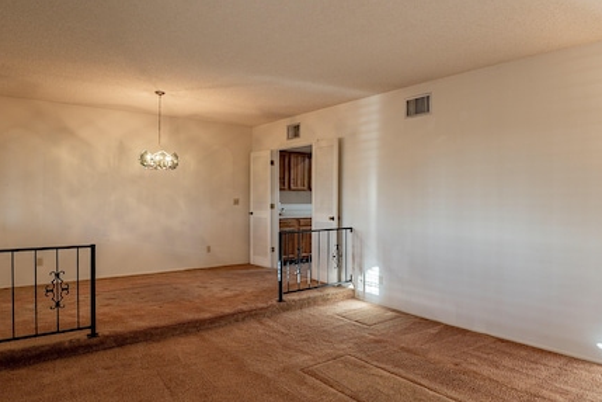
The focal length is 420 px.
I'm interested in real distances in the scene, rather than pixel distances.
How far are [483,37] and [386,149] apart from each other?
2.12 metres

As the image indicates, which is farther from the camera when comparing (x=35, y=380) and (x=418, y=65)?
(x=418, y=65)

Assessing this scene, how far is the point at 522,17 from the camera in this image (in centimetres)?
302

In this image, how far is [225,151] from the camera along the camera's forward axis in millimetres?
7891

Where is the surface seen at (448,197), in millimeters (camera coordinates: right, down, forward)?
(1684, -41, 4601)

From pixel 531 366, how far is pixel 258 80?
4068 millimetres

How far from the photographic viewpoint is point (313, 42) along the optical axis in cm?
376

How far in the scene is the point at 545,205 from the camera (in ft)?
12.3

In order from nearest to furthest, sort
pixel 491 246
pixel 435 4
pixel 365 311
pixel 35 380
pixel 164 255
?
pixel 435 4 → pixel 35 380 → pixel 491 246 → pixel 365 311 → pixel 164 255

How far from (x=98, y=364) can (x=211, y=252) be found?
4.05m

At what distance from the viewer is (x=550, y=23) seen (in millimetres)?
3089

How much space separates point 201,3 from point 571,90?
3.21m

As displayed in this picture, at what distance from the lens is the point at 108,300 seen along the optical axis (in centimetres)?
540

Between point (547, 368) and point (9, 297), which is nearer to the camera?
point (547, 368)

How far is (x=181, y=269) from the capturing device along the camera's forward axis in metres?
7.45

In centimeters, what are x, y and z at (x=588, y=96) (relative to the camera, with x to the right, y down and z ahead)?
(254, -92, 343)

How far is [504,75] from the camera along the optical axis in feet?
13.3

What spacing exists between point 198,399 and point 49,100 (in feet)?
16.9

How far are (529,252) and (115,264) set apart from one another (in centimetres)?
592

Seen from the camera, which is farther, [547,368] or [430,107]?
[430,107]

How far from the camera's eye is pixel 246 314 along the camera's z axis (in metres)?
4.87

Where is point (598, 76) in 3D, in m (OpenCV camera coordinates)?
(2.58, -1.08, 3.37)

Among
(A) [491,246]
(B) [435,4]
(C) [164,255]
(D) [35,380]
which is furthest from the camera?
(C) [164,255]
